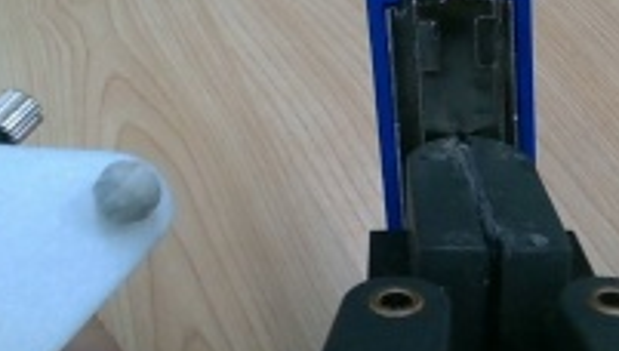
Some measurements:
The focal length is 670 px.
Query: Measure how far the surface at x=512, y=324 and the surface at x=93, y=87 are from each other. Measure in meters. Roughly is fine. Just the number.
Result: 0.22
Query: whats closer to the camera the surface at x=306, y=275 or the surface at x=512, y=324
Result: surface at x=512, y=324
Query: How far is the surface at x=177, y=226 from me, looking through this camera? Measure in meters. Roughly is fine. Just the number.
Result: 0.22
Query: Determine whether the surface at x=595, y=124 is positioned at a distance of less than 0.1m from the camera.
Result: No.
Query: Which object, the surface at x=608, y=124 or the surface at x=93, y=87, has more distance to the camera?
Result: surface at x=93, y=87
